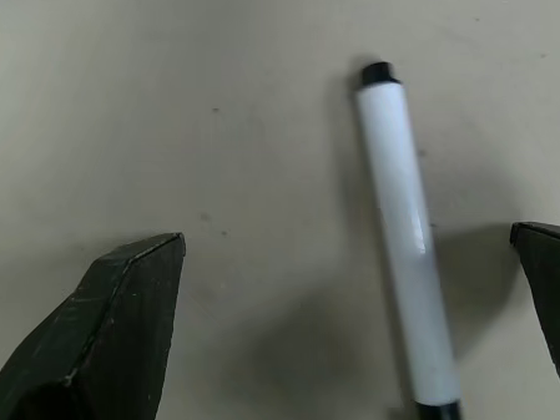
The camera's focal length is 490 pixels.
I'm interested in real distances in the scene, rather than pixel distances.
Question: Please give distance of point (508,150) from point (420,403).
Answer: About 5.7 centimeters

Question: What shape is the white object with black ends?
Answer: A long, thin cylinder

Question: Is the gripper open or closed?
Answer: Open

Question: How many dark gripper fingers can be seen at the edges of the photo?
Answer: Two gripper fingers can be seen.

